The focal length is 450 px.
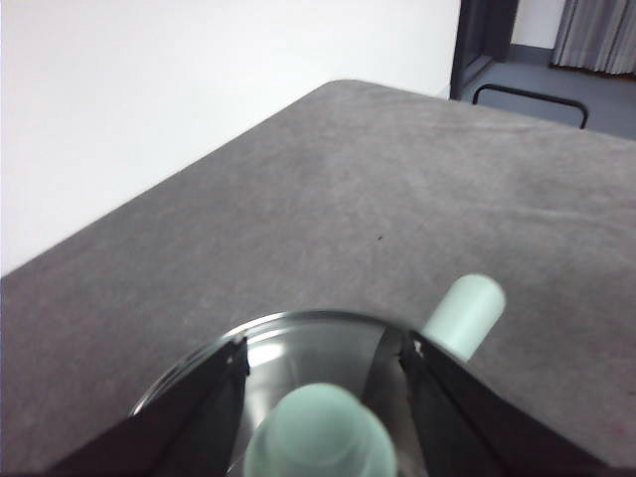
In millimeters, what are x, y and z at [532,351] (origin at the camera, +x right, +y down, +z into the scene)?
(171, 93, 375)

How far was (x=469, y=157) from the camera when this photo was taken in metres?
0.607

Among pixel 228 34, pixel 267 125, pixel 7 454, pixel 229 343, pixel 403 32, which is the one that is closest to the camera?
pixel 229 343

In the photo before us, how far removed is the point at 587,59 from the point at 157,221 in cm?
301.0

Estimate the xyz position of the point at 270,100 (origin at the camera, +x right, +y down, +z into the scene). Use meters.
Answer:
(-0.084, -0.214, 0.698)

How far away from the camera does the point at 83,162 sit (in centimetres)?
48.2

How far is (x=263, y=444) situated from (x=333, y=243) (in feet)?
1.134

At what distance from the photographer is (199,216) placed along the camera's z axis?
0.518 metres

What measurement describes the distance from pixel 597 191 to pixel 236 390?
0.563m

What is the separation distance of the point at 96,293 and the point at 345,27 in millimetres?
620

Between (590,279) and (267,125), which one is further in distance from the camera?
(267,125)

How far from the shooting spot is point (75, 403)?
343 millimetres

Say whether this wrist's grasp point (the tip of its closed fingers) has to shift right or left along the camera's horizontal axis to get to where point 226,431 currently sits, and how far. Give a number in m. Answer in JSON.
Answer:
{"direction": "left", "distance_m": 0.024}

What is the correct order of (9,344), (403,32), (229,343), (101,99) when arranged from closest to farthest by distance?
(229,343) < (9,344) < (101,99) < (403,32)

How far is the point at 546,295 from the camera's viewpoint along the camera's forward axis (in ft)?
1.381

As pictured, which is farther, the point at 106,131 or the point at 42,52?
the point at 106,131

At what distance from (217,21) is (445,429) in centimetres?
58.8

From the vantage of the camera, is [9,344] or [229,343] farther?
[9,344]

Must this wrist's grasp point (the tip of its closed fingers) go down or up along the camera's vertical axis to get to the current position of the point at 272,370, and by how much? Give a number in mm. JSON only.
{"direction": "down", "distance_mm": 33}

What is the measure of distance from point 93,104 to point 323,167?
27.2cm

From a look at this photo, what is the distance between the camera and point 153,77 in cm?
51.6

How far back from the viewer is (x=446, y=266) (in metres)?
0.451

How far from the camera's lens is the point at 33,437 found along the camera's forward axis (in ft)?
1.062

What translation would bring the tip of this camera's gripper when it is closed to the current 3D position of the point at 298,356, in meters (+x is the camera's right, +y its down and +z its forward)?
(-0.014, 0.028, 0.097)

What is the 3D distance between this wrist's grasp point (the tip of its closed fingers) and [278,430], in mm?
34

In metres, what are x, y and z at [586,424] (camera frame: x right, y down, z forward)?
(0.188, 0.134, 0.326)

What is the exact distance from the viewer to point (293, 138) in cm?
65.3
